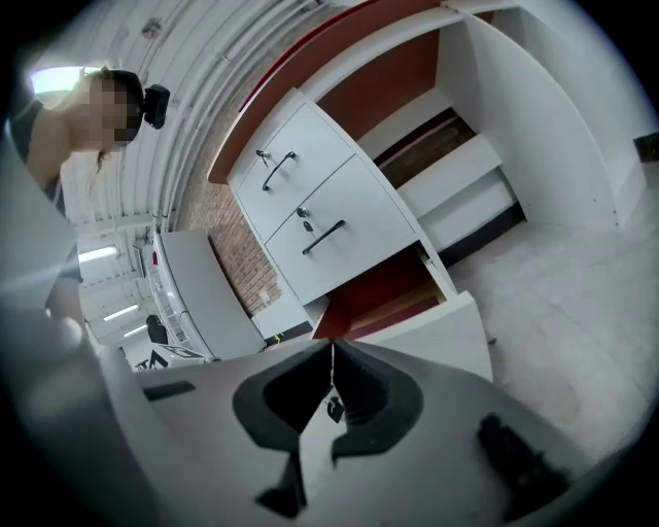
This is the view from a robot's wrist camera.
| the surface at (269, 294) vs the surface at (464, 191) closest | the surface at (464, 191) |
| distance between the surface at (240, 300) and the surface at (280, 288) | 2 feet |
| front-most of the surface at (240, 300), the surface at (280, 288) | the surface at (280, 288) |
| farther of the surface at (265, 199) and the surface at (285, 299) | the surface at (285, 299) |
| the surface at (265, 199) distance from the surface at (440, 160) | 2 feet |
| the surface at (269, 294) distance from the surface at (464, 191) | 5 feet |
